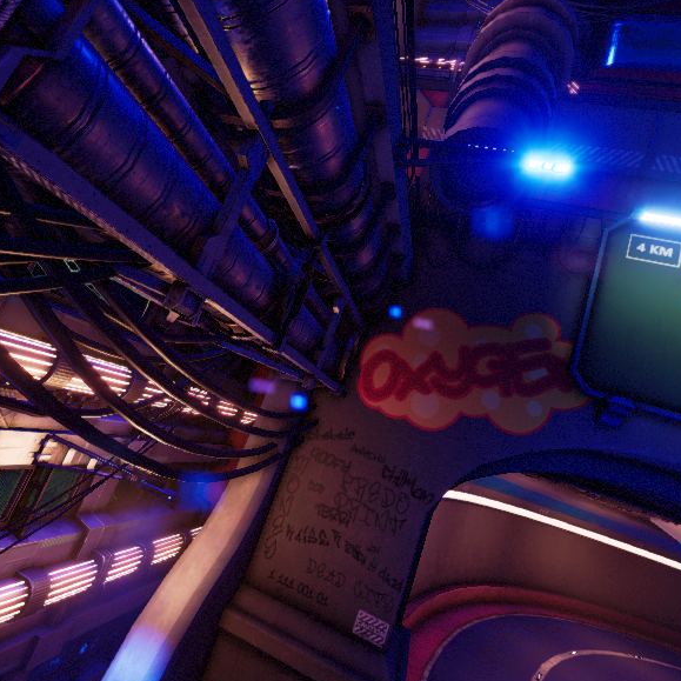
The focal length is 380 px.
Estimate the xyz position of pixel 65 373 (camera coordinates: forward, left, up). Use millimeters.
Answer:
(7156, 5080, -626)

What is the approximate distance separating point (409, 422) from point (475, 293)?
190 inches

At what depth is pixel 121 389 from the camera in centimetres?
855

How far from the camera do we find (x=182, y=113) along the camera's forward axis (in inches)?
195

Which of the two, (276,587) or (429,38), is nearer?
(276,587)

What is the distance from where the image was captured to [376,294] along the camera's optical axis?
1113cm

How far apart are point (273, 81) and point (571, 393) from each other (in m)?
10.9

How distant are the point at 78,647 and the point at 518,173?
17642 mm

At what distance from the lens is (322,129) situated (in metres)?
5.63

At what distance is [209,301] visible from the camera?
4994 mm

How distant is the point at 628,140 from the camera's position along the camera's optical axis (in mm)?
14349

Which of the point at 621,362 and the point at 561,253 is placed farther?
the point at 561,253

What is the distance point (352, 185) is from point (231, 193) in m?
2.88

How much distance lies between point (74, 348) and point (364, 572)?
32.3ft

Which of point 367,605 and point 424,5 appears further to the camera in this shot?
point 424,5

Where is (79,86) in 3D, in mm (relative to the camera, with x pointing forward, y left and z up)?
(3130, 2065, 2011)

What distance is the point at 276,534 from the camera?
11.6 m

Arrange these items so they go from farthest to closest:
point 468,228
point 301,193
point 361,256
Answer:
point 468,228 → point 361,256 → point 301,193

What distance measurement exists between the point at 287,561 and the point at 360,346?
703 centimetres

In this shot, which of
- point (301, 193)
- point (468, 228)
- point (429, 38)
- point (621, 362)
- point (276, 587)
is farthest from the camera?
point (429, 38)

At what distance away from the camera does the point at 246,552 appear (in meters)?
11.0

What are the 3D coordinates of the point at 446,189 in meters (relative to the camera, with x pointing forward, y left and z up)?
(10.72, -3.03, 4.26)

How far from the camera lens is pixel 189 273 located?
4.39 m
